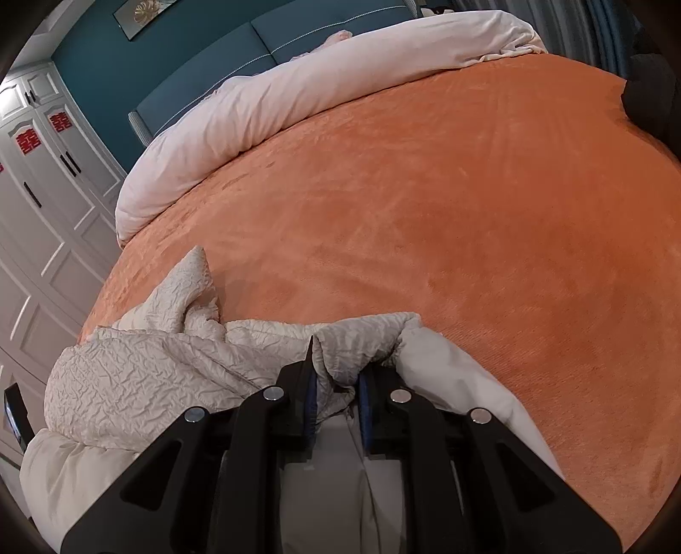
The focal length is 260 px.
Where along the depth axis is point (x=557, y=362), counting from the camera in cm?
7.7 cm

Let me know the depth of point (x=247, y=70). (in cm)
103.9 cm

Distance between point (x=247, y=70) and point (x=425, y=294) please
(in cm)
156.4 cm

